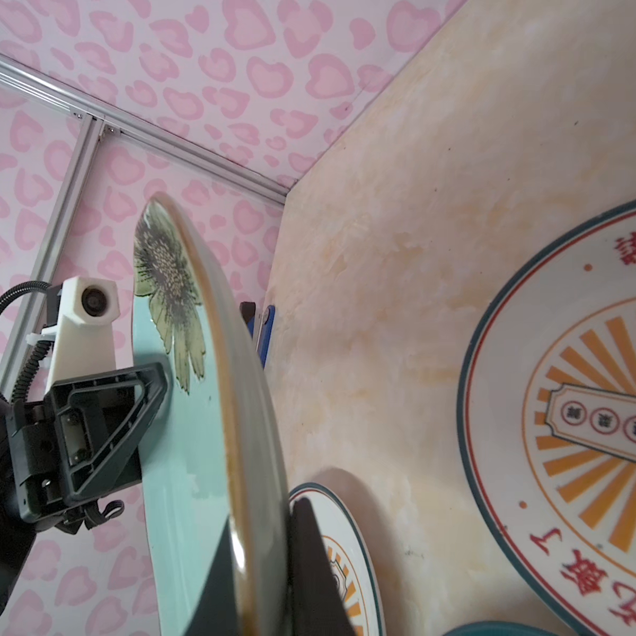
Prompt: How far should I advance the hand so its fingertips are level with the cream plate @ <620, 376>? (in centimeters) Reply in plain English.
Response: Along the tool axis, the cream plate @ <620, 376> sits beyond the tool tip by 7.3 cm.

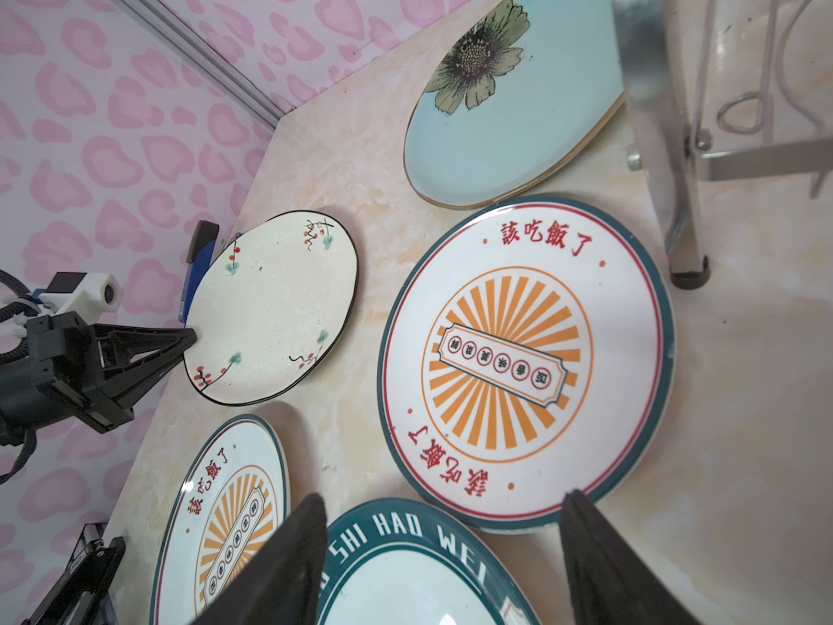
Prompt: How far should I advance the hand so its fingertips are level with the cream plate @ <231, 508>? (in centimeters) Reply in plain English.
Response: Along the tool axis, the cream plate @ <231, 508> sits beyond the tool tip by 15.4 cm.

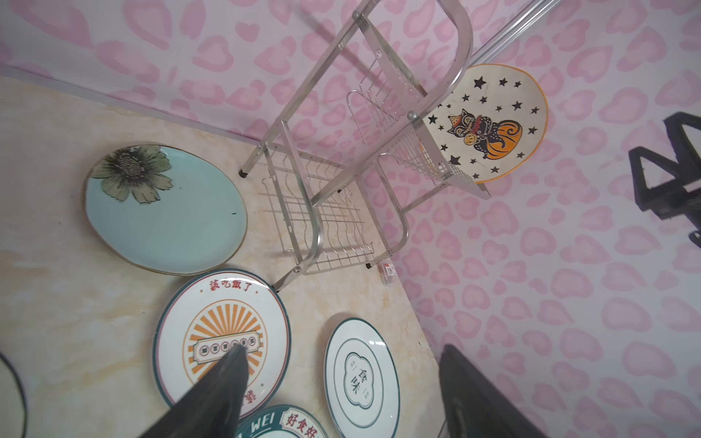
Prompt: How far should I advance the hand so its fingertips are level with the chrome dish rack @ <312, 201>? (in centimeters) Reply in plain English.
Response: Along the tool axis, the chrome dish rack @ <312, 201> sits beyond the tool tip by 27.5 cm.

